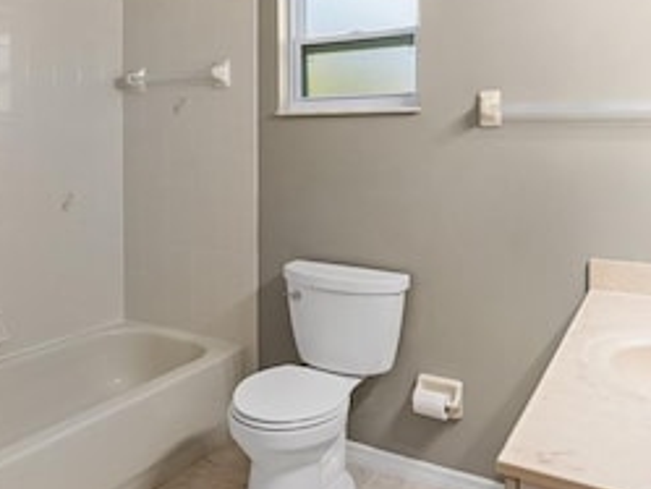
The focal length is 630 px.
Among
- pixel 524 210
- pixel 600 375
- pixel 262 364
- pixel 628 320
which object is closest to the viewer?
pixel 600 375

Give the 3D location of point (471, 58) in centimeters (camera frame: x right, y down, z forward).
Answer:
(48, -65, 217)

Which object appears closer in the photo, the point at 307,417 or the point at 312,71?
the point at 307,417

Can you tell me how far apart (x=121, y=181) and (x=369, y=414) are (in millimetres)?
1519

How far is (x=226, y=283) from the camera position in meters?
2.71

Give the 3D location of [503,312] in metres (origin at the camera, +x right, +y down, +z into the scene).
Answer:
(0.56, 0.20, 2.27)

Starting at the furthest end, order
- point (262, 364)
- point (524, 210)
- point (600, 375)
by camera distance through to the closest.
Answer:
point (262, 364)
point (524, 210)
point (600, 375)

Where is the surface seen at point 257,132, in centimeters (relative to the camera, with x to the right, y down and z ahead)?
(-30, -48, 256)

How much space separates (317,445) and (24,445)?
2.79 feet

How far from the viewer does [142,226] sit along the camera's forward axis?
2.91 m

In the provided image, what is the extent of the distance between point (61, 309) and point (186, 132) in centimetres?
96

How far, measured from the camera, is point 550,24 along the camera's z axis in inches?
80.6

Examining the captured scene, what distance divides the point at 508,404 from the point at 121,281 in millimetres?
1752

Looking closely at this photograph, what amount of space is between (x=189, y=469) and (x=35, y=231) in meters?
1.13

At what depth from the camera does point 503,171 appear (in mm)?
2183

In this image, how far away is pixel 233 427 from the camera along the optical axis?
6.51 ft

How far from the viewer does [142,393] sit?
221 cm

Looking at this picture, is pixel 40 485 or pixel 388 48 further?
pixel 388 48

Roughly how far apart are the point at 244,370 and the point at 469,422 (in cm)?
87

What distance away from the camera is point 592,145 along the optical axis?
6.72 feet

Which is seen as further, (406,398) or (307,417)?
(406,398)

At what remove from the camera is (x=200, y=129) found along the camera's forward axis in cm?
268

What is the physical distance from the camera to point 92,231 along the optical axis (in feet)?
9.19
